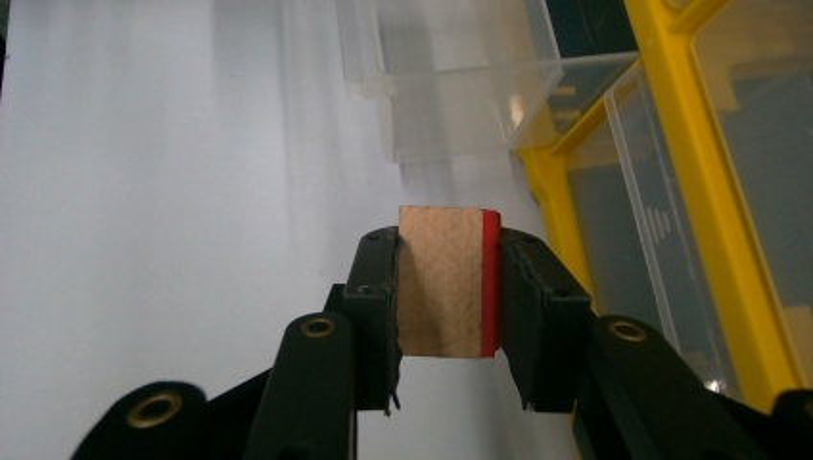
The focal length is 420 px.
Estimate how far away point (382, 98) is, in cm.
16.2
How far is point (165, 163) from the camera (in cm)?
23.7
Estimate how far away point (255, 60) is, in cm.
25.7
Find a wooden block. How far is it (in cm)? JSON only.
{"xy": [449, 234], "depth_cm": 8.2}
